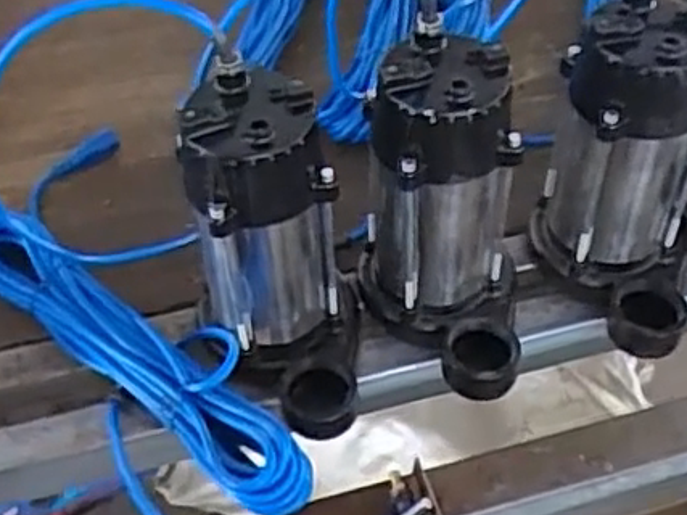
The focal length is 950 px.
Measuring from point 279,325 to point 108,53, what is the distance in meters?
0.474

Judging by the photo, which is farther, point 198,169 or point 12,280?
point 12,280

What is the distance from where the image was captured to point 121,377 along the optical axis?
721 millimetres

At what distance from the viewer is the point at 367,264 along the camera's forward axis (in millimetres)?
796

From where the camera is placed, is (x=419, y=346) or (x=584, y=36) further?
(x=419, y=346)

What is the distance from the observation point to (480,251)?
73.5 cm

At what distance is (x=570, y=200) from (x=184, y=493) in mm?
934

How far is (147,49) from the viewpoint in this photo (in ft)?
3.378

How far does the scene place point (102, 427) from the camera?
2.348 ft

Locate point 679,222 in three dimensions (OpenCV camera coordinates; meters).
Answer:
(0.264, -0.028, 0.757)

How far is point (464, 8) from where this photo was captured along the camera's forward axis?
38.26 inches

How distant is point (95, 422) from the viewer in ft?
2.356

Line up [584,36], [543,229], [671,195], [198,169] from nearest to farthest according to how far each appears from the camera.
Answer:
[198,169] < [584,36] < [671,195] < [543,229]

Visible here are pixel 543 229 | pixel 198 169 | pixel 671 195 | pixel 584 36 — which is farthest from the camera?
pixel 543 229

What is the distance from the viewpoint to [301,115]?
61.1 cm

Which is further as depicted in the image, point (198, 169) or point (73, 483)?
point (73, 483)

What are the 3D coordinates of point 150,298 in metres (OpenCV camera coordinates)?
(-0.172, 0.036, 0.849)

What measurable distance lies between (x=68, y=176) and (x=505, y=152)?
467mm

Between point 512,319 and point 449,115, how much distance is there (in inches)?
8.73

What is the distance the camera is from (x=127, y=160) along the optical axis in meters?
0.908

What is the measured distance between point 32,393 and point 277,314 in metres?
0.212

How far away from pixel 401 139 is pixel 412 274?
0.126 meters

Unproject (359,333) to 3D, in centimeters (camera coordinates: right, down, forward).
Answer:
(1.3, 6.1, 77.0)
